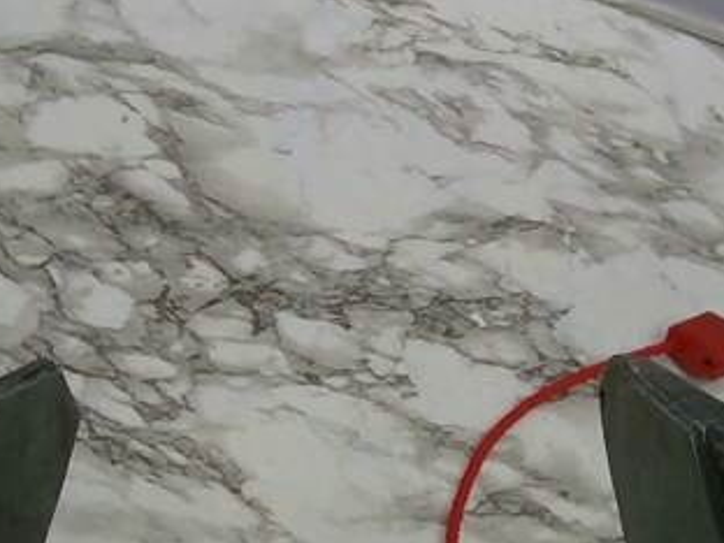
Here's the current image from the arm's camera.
Which has the larger depth value, point (31, 265) or point (96, 38)? Reply in plain English.
Answer: Of point (31, 265) and point (96, 38), the one farther from the camera is point (96, 38).
Depth reading at point (254, 444)? Reply in plain English.
Answer: From the lens, point (254, 444) is about 359 millimeters away.
nearer the camera? point (618, 351) or point (133, 513)
Reply in plain English.
Answer: Comparing point (618, 351) and point (133, 513), the smaller distance from the camera belongs to point (133, 513).
point (175, 302) further than 560 millimeters from cam
Answer: no
What's the camera depth reading for point (539, 472)? Reply in plain English.
Answer: The estimated depth of point (539, 472) from the camera is 395 millimeters.
